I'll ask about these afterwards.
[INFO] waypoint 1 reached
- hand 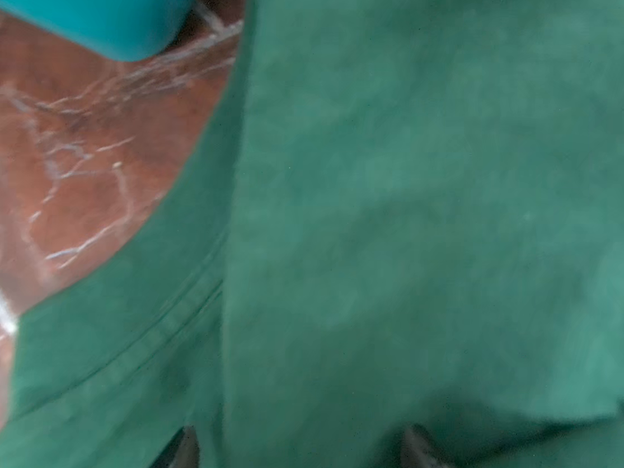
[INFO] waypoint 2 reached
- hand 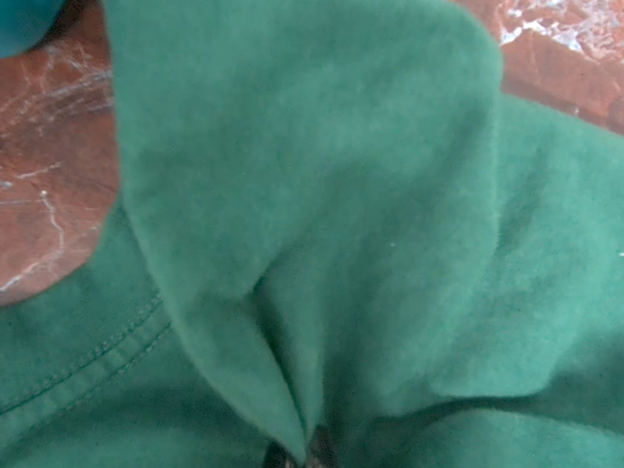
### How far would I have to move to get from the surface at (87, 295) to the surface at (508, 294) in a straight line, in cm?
Somewhere around 11 cm.

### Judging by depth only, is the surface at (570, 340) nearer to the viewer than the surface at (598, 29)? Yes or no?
Yes.

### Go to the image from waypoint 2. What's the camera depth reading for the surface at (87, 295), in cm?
Maybe 10 cm.

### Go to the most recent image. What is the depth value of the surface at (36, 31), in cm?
9 cm, roughly.

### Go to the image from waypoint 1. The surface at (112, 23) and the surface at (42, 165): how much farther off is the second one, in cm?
3 cm behind.

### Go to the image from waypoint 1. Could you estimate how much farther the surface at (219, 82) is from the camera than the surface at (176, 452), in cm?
Roughly 3 cm farther from the camera.

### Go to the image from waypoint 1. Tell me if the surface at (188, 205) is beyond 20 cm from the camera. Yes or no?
No.

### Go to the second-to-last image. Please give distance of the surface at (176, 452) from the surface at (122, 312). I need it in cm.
Around 4 cm, point to point.

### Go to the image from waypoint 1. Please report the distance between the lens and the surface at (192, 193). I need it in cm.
That's 11 cm.

